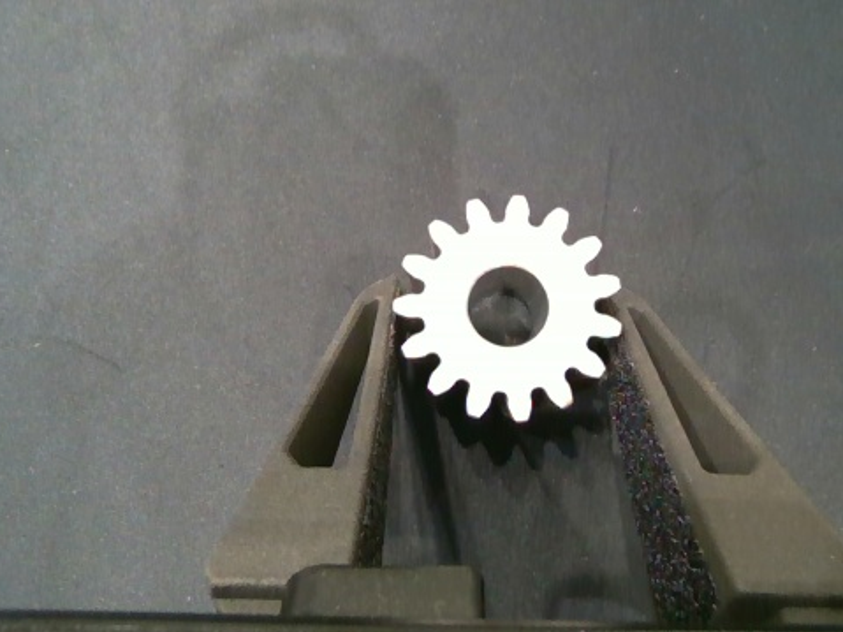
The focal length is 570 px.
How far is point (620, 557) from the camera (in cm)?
12.8
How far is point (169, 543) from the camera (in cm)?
12.8
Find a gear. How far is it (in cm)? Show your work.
Position in the image: (507, 261)
Edges: (408, 358), (585, 270)
Span in the image = √((585 − 408)² + (358 − 270)²) = 198 px
Physical span ≈ 3.8 cm
Depth = focal length × physical span ÷ span in the image = 570 × 3.8 ÷ 198 = 10.9 cm
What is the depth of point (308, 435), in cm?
8.4
